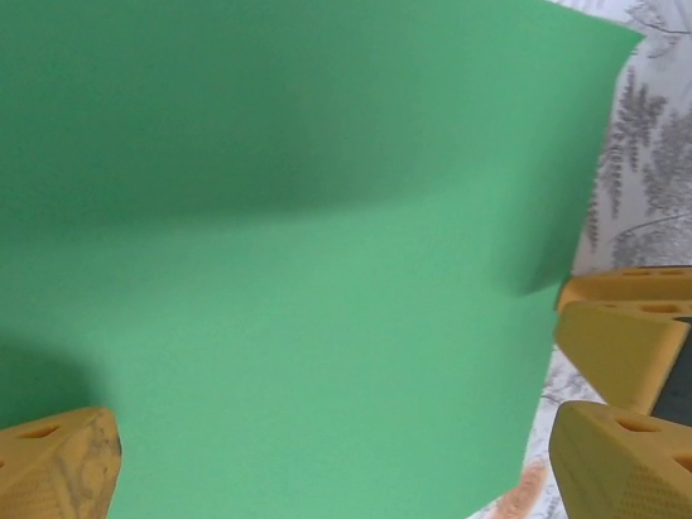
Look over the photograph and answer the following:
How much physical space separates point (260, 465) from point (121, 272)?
0.067 m

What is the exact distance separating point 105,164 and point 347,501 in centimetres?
12.6

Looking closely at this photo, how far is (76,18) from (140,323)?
0.055 metres

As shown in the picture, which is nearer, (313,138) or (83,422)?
(83,422)

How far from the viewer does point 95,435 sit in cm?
8.5

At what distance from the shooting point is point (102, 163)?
84 mm

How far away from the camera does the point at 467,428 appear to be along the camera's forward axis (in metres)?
0.191

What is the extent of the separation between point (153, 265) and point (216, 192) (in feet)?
0.062

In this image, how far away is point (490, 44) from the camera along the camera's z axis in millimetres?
135

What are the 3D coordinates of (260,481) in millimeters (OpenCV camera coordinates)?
(-23, 59, 131)

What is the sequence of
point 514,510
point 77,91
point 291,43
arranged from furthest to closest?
point 514,510, point 291,43, point 77,91

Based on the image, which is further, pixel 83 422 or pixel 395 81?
pixel 395 81

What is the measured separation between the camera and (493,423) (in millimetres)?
202

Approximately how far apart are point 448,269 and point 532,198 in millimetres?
43

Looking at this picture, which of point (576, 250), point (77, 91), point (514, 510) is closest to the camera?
point (77, 91)

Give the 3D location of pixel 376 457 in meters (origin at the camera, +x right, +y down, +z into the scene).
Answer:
(0.010, 0.063, 0.160)

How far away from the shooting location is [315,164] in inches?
4.37

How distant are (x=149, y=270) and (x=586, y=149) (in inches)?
6.25

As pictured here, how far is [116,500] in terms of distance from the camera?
0.348ft

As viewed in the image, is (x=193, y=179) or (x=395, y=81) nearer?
(x=193, y=179)

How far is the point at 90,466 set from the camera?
0.084 meters

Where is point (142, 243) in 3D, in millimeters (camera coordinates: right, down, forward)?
(-39, -3, 92)

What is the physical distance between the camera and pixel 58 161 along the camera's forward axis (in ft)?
0.260
